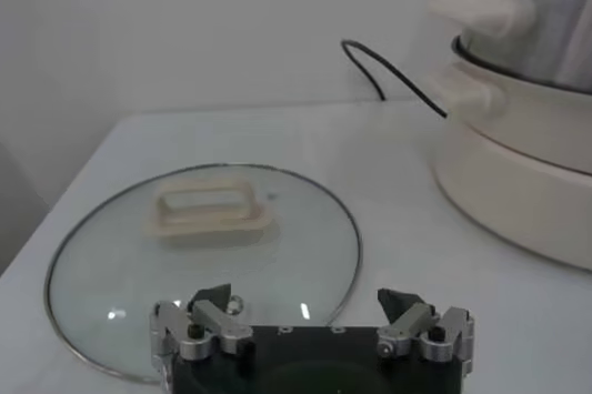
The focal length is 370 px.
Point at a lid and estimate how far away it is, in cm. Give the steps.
Pixel: (201, 261)
Opposite edges: (47, 315), (350, 214)
Size in the image = √((350 - 47)² + (315 - 214)²) = 319 px
True size ≈ 27.6 cm
Distance = focal length · true size / size in the image = 370 · 27.6 / 319 = 32.0 cm
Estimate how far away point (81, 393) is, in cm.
23.0
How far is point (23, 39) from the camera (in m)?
0.521
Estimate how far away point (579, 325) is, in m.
0.266
